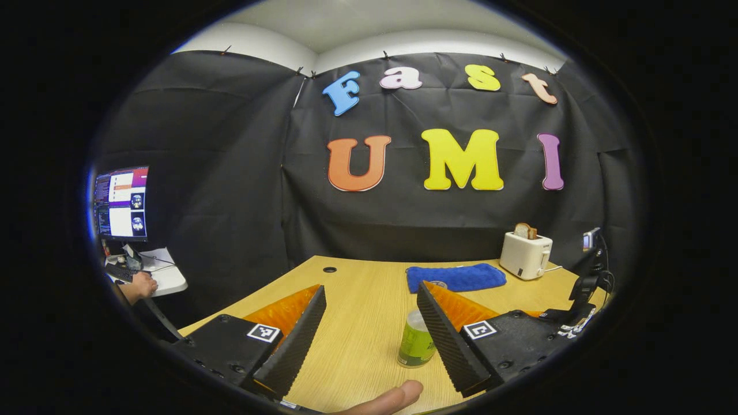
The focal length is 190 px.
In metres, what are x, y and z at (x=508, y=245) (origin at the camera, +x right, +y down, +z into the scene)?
(0.511, 0.149, 0.517)

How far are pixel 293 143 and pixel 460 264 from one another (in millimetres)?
976

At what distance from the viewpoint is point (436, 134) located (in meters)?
0.635

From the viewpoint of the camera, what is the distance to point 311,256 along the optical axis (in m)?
0.811

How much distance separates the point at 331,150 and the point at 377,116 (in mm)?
278

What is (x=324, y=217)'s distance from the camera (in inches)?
30.33

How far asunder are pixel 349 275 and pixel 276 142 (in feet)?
2.459

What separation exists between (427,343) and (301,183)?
796 millimetres

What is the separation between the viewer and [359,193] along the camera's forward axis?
731 millimetres

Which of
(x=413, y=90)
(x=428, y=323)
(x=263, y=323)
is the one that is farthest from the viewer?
(x=413, y=90)

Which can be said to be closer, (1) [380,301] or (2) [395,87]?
(1) [380,301]

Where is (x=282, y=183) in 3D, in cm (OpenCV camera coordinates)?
(-40.8, -14.2, 79.3)

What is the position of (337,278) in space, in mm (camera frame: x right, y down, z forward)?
(-102, 249, 544)

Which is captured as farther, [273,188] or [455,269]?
[273,188]

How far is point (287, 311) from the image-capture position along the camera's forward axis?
3.77 inches

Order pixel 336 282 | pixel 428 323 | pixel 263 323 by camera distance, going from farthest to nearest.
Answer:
pixel 336 282
pixel 428 323
pixel 263 323

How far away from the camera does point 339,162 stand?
76.2cm

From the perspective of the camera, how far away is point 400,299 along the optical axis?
416 millimetres

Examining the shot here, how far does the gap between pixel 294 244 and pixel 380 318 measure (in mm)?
618

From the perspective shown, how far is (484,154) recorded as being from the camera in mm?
581

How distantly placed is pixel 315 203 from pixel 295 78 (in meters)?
0.911

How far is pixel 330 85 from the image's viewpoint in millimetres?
800

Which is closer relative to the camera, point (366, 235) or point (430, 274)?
point (430, 274)
